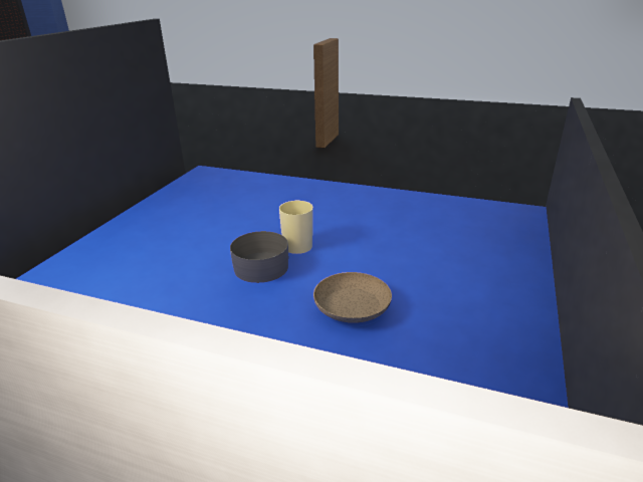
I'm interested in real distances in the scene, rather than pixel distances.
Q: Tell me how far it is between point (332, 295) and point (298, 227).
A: approximately 17.8 cm
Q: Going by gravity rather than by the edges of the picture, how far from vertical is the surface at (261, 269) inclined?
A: approximately 2°
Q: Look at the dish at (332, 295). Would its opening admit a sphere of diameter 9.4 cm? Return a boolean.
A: true
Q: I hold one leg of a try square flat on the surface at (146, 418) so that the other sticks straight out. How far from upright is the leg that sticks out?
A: approximately 90°
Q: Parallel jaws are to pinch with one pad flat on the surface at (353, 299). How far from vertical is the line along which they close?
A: approximately 0°
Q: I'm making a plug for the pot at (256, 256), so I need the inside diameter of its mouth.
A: approximately 11.2 cm
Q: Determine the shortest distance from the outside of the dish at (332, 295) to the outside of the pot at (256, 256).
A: approximately 9.4 cm
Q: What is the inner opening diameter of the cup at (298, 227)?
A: approximately 6.7 cm
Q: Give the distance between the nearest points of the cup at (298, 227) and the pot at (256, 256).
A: approximately 1.8 cm
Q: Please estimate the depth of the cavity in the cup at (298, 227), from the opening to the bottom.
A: approximately 9.0 cm
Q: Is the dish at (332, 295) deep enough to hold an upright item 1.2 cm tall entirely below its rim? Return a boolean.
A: true
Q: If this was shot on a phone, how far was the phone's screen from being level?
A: approximately 61°
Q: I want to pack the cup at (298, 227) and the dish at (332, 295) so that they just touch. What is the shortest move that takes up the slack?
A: approximately 13.7 cm
